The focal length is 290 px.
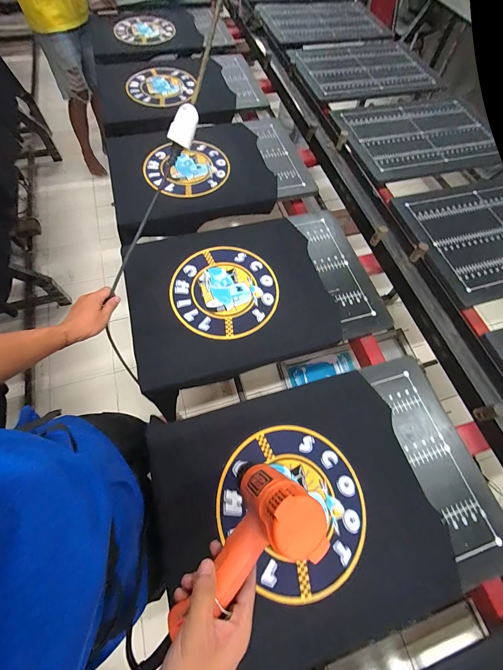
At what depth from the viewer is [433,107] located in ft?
3.825

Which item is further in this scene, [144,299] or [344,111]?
[344,111]

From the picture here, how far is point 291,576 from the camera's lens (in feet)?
1.557

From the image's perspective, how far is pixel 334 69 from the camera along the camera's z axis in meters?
1.273

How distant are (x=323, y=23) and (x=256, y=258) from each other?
5.379ft

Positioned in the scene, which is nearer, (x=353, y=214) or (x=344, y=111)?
(x=353, y=214)

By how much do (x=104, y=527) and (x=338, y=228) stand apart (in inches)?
33.13

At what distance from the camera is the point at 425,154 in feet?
3.330

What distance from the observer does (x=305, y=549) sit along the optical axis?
0.936 ft

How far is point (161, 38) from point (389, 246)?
157.1 centimetres

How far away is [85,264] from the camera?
1.984 m

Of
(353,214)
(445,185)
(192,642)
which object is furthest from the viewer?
(445,185)

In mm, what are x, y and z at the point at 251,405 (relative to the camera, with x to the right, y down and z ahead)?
(0, 145, 590)

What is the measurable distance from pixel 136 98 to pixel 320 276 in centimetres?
105.7

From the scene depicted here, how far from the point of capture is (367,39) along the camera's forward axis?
1.450 m

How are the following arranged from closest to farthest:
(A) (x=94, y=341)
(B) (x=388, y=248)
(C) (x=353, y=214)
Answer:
(B) (x=388, y=248)
(C) (x=353, y=214)
(A) (x=94, y=341)

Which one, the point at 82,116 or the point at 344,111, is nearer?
the point at 344,111

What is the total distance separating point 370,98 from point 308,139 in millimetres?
446

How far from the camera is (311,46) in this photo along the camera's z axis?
139.2 centimetres

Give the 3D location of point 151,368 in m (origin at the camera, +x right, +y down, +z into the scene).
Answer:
(-0.218, 0.074, 0.626)

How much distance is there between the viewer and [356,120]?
1088 millimetres

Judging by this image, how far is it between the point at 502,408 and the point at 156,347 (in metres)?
0.716

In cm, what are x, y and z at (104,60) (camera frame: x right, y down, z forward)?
(-69.4, -129.8, 135.8)
